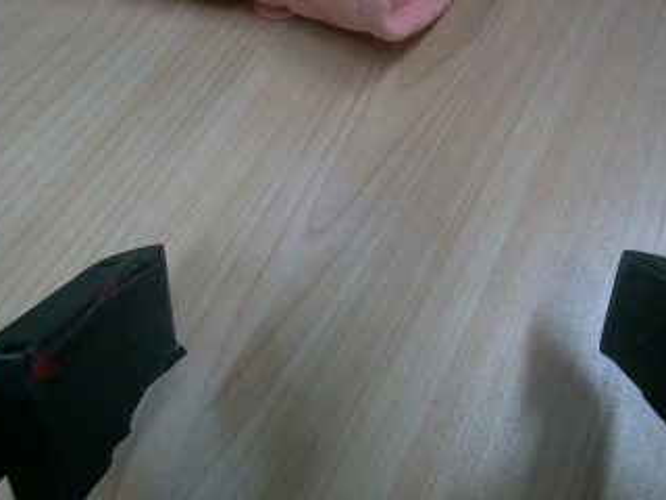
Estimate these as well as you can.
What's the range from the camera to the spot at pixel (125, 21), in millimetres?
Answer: 175 millimetres
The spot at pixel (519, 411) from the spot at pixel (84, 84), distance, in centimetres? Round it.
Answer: 17 centimetres
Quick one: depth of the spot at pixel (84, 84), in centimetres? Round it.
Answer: 16 centimetres
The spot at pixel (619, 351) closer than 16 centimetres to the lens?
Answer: yes
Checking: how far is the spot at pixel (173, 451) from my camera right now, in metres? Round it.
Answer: 0.11 metres
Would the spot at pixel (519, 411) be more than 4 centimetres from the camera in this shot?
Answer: yes
